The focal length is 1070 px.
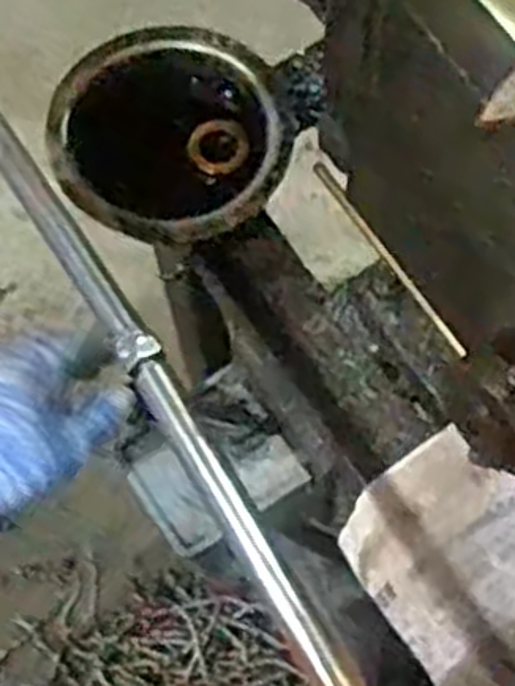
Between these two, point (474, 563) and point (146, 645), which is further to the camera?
point (146, 645)

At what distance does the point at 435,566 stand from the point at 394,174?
212 mm

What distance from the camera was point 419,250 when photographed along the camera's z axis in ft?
1.969

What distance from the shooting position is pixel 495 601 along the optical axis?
21.60 inches

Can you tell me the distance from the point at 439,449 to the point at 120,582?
809 mm

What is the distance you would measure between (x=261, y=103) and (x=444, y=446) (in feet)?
0.719

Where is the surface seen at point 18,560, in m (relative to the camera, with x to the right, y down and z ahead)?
(-0.283, 0.257, 1.265)

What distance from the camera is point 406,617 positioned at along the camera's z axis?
58.8 cm

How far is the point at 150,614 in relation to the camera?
50.27 inches

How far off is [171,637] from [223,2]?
1117mm

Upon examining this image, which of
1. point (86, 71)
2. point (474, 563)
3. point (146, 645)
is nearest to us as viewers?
point (474, 563)

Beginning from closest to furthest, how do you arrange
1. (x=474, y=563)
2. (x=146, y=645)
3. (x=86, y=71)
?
1. (x=474, y=563)
2. (x=86, y=71)
3. (x=146, y=645)

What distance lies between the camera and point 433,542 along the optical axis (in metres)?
0.564

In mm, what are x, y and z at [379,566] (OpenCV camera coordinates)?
(69, 127, 599)

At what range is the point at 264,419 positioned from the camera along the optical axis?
2.134 feet

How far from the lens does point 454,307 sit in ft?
1.980

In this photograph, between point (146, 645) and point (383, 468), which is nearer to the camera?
point (383, 468)

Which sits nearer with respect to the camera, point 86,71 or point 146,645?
point 86,71

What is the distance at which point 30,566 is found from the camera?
4.165 ft

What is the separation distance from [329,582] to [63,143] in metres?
0.526

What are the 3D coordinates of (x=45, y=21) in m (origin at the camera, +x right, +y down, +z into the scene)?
(-0.321, -0.485, 1.679)

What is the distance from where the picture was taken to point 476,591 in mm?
551

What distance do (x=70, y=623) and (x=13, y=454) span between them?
0.822 meters
